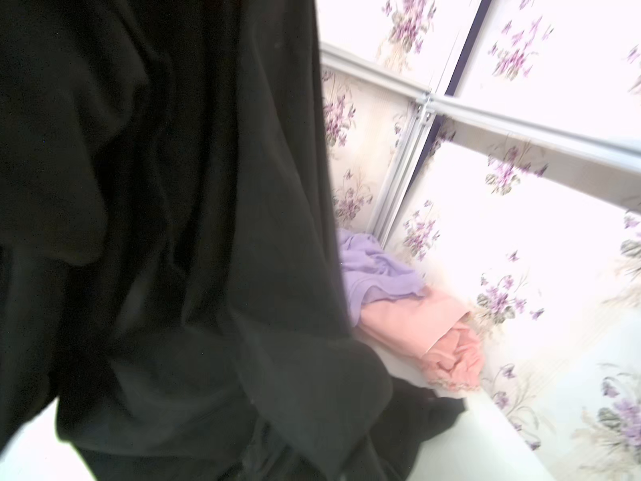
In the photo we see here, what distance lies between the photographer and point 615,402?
34.0cm

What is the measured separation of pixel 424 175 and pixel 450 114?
0.569ft

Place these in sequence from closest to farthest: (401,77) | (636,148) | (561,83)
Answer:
(636,148)
(561,83)
(401,77)

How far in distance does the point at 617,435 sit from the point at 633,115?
1.311ft

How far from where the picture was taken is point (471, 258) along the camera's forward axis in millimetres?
540

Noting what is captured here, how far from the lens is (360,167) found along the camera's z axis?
0.651 m

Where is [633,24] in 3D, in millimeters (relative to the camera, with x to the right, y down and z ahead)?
(434, -280, 354)

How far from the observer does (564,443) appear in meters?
0.374

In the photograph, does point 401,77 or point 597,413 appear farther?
point 401,77

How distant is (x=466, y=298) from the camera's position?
0.534m

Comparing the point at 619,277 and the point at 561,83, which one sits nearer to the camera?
the point at 619,277

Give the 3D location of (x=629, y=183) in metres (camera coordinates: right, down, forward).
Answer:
(0.422, -0.073, 0.350)

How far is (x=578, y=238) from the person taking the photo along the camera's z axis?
1.296ft

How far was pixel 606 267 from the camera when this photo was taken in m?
0.364

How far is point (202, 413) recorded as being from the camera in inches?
3.28

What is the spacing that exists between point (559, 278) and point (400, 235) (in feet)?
1.157

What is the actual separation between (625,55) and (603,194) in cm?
18.3
